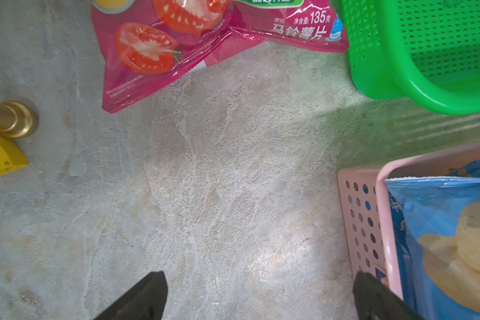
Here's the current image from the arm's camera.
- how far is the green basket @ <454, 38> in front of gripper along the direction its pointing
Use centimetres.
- Roughly 24.0 centimetres ahead of the tips.
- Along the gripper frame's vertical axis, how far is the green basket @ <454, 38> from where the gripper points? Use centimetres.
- The gripper should go 10.3 centimetres up.
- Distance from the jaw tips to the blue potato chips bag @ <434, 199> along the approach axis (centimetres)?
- Around 5.8 centimetres forward.
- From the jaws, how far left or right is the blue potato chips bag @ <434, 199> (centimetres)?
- Something like 12.5 centimetres to the right.
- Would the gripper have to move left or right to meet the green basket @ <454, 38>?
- From what I can see, right.
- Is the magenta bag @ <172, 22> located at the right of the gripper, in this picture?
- No
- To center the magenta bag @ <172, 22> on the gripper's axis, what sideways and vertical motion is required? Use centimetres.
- Move 5.8 centimetres to the left and 10.4 centimetres up.
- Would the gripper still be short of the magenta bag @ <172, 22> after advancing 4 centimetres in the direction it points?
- Yes
